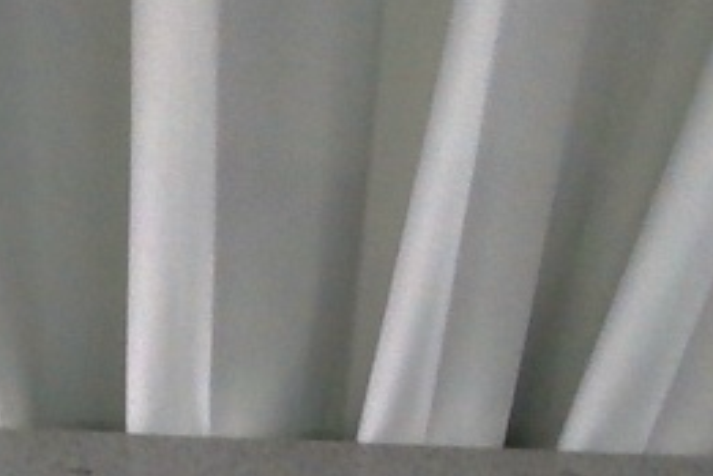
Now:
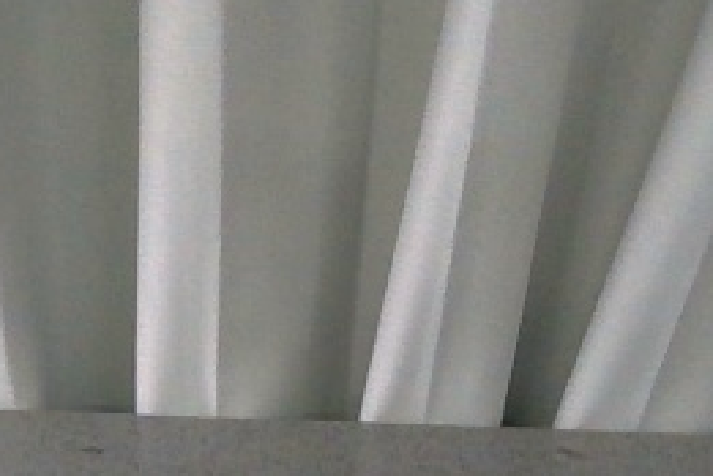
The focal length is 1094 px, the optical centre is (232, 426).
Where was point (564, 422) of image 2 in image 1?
[568, 444]
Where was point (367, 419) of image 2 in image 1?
[366, 440]
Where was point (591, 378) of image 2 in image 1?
[597, 398]
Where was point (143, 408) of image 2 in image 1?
[134, 427]
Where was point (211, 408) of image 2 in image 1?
[204, 428]
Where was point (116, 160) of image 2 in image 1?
[106, 170]
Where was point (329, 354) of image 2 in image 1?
[326, 371]
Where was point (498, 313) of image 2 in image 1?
[502, 331]
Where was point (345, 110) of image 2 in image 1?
[345, 121]
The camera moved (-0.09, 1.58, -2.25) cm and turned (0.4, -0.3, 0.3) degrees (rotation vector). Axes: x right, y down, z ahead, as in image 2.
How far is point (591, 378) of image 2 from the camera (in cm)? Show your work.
In image 1: (597, 398)
Lens distortion: small
With the camera's turn undone = (597, 398) rotated by (-0.4, 0.3, -0.3) degrees = (603, 404)
Parallax in y = 404 - 378 = 26 px
Pixels from centre = 404 - 426 = -22 px
Depth = (focal length · move down - pixels from centre · move ahead) / parallax = (1094 · 1.58 - (-22) · (-2.25)) / 26 = (1728.52 - 49.5) / 26 = 1679.02 / 26 = 64.6 cm
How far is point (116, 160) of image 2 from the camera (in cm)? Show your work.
In image 1: (106, 170)
Lens distortion: small
With the camera's turn undone = (106, 170) rotated by (-0.4, 0.3, -0.3) degrees = (111, 179)
Parallax in y = 179 - 160 = 19 px
Pixels from centre = 179 - 426 = -247 px
Depth = (focal length · move down - pixels from centre · move ahead) / parallax = (1094 · 1.58 - (-247) · (-2.25)) / 19 = (1728.52 - 555.75) / 19 = 1172.77 / 19 = 61.7 cm
